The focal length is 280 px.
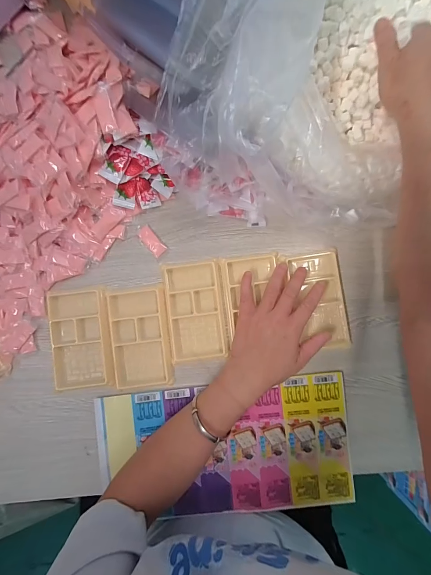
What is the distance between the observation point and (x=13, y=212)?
1.193 feet

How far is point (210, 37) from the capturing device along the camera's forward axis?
0.259 metres

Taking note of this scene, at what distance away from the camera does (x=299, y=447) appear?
0.385 m

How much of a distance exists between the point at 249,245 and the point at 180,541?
1.115ft

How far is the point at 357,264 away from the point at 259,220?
0.496ft

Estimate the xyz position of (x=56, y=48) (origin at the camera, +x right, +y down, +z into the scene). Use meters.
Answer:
(-0.215, -0.323, 0.384)

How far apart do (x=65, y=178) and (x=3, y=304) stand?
0.191 m

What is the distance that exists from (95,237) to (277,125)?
10.38 inches

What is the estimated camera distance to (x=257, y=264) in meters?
0.392

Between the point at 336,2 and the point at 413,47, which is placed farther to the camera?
the point at 336,2

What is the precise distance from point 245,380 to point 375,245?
26.2cm

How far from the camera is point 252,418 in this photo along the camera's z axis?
386mm

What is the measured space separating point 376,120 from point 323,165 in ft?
0.432

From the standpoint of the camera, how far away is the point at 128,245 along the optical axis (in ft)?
1.288

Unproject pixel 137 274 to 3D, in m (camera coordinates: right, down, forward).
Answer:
(-0.108, -0.019, 0.393)

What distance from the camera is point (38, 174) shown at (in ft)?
1.137

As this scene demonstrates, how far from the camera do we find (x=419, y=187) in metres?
0.277

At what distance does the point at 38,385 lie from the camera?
38.6 cm

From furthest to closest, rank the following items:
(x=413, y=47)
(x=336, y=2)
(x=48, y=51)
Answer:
(x=48, y=51)
(x=336, y=2)
(x=413, y=47)

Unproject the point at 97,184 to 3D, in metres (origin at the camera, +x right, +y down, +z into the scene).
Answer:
(-0.153, -0.134, 0.368)

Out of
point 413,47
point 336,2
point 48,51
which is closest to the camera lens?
point 413,47

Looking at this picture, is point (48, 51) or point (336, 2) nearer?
point (336, 2)
